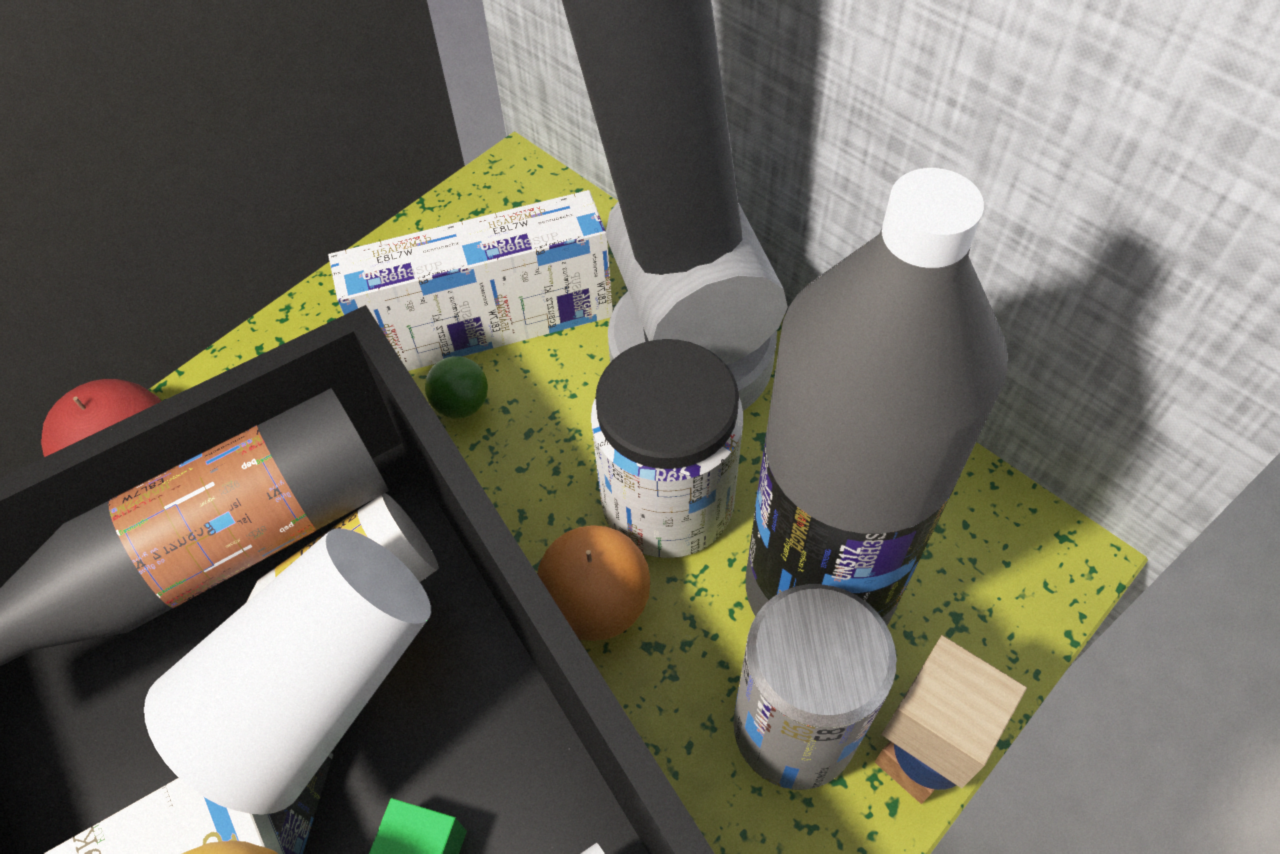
Relative to the camera, the bottle at (877, 402) sits at a depth of 37.2 centimeters.
In the real scene, the ball at (456, 387) and the box at (482, 280) are separated by 6.9 centimeters, point to point.
Comparing the can at (811, 684) with the ball at (456, 387), the object at greater depth is the ball.
Straight-line distance, the can at (811, 684) to the bottle at (877, 402): 14.0 centimeters.
Out of pixel (753, 652) and the box at (482, 280), the one further from the camera is the box at (482, 280).
The distance from the camera to pixel (282, 593) is 44.2 centimeters.
As the crow flies, pixel (428, 67) to pixel (160, 773) is 58.5 centimeters.
Relative to the camera, pixel (160, 773) sits at a depth of 54.7 centimeters.
